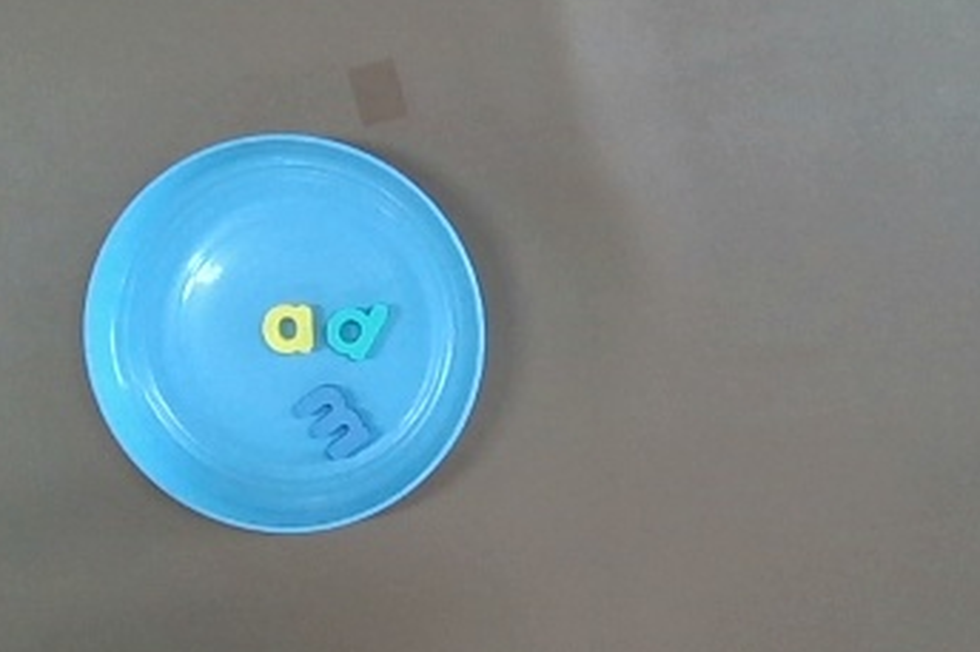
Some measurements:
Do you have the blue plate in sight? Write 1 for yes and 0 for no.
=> 1
